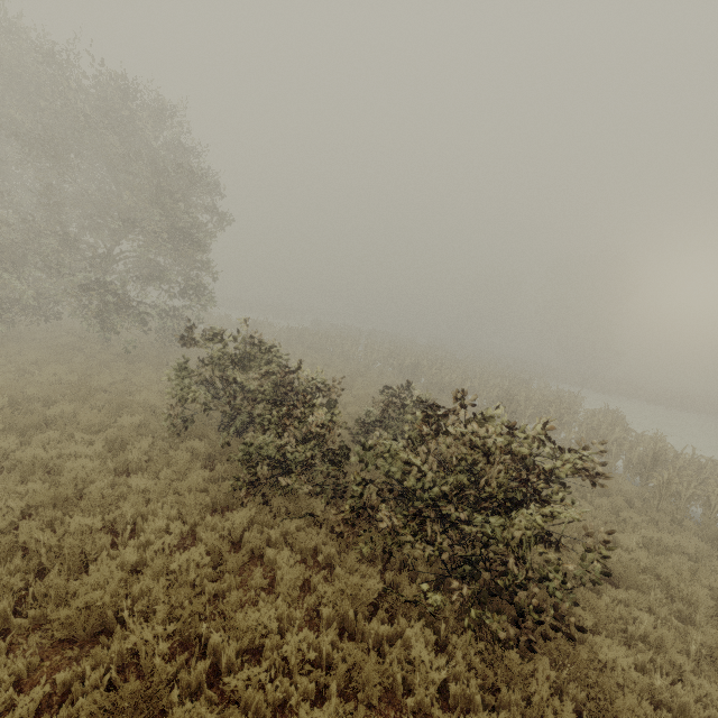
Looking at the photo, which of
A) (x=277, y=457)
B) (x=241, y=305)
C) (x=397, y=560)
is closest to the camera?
(x=397, y=560)

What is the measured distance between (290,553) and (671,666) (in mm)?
6496

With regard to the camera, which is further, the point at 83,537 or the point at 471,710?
the point at 83,537

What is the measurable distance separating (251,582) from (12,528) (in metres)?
4.32

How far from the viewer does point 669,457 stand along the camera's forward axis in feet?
45.8

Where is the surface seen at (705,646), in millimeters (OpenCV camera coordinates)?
(5856, 4869, 6074)

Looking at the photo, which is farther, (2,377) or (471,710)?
(2,377)

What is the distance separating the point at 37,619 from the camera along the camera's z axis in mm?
4762

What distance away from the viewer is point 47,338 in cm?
1783

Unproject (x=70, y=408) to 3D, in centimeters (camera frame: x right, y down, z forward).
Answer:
(-805, 139, 1000)

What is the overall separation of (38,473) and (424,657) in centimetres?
795

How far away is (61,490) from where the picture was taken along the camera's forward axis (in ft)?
21.2

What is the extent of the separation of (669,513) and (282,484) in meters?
11.7

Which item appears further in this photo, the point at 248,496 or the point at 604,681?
the point at 248,496

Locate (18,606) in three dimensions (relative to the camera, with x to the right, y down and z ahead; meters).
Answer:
(-4.69, 3.41, 4.95)

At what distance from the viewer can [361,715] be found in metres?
4.03

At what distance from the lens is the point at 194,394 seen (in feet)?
31.5

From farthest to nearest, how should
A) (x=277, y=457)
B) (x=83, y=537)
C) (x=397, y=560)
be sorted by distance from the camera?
(x=277, y=457) → (x=397, y=560) → (x=83, y=537)

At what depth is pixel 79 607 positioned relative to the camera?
4785mm

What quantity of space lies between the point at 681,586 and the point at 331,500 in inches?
291
